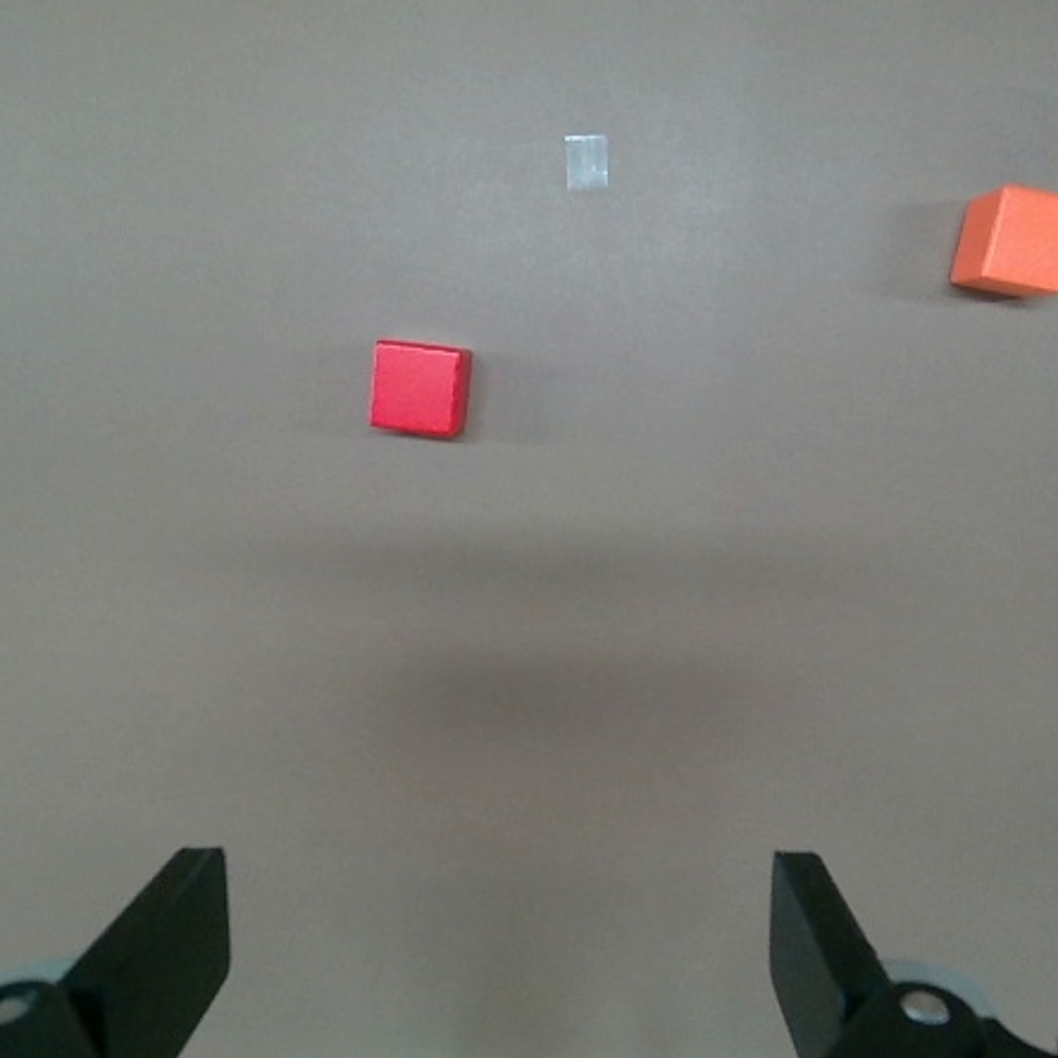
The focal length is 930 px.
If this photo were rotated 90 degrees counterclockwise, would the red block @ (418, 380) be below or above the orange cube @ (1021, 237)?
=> Below
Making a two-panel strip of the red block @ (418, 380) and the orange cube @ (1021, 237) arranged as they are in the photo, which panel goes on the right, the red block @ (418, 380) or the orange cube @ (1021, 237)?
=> The orange cube
